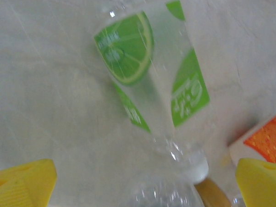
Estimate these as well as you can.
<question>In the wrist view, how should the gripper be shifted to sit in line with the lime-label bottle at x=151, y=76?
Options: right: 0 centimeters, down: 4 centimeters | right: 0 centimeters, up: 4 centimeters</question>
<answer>right: 0 centimeters, up: 4 centimeters</answer>
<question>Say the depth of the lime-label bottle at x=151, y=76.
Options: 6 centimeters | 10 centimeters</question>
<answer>10 centimeters</answer>
